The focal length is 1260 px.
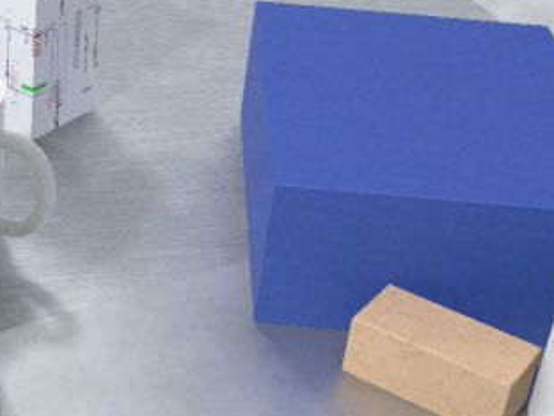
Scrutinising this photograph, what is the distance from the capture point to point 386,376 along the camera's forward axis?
2.009 ft

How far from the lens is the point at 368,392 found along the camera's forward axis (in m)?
0.614

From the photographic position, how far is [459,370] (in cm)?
59.0

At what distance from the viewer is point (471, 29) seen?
0.817 meters

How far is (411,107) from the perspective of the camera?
0.705 meters

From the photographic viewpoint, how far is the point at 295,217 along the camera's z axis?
0.620m
